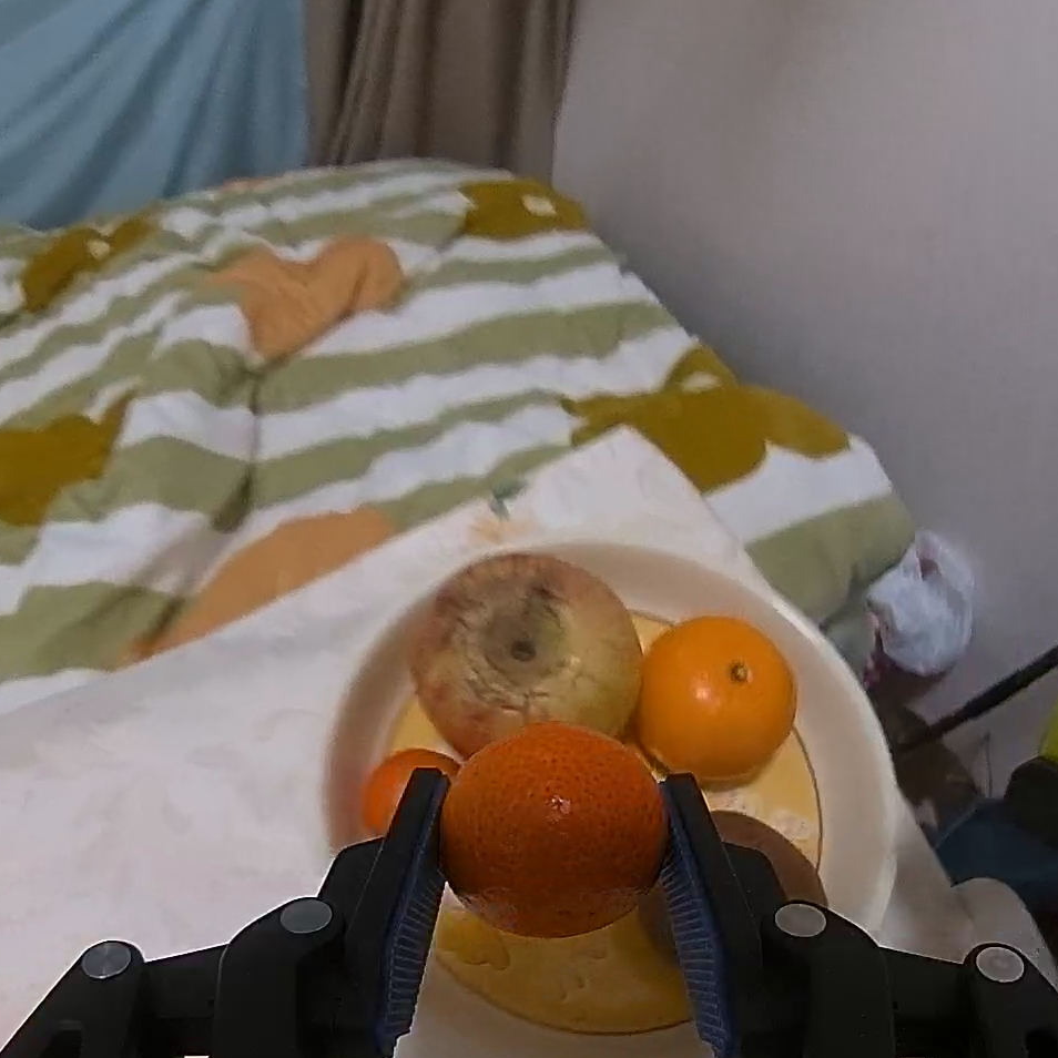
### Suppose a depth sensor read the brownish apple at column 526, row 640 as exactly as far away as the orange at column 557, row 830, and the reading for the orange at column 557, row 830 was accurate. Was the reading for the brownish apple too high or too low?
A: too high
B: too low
B

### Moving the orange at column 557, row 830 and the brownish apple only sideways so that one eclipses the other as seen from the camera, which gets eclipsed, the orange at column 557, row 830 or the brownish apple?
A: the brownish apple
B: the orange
A

